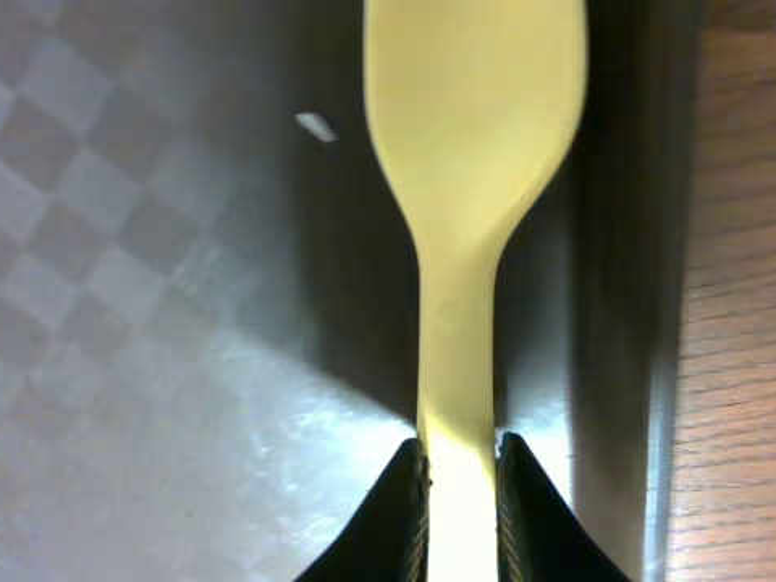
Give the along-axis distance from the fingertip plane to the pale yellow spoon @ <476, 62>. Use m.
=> The pale yellow spoon @ <476, 62>: 0.014 metres.
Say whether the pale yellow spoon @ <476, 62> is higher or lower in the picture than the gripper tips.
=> The pale yellow spoon @ <476, 62> is higher in the picture.
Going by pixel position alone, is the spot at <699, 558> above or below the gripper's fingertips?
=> The spot at <699, 558> appears below the gripper's fingertips in the photo.
